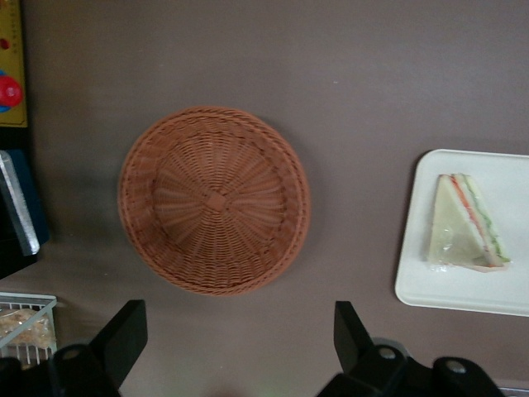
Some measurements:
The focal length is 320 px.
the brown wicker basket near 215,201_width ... 0.289 meters
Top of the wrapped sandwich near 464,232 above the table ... 0.020 meters
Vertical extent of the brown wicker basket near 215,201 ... 0.057 meters
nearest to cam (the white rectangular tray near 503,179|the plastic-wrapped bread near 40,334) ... the white rectangular tray
